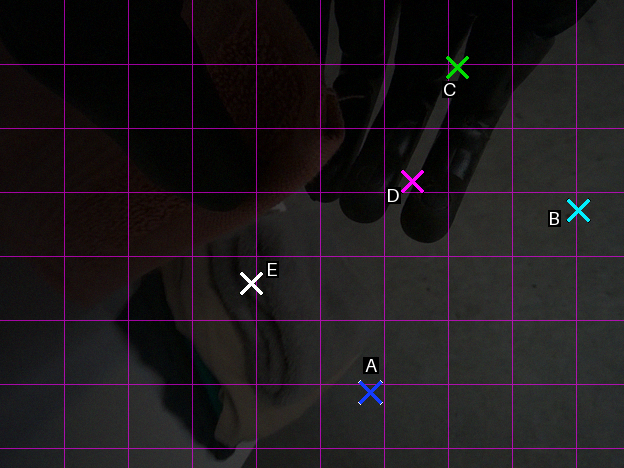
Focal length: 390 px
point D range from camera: 68.7 centimeters
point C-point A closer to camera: point C
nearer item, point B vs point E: point E
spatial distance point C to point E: 51.0 centimeters
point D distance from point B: 26.3 centimeters
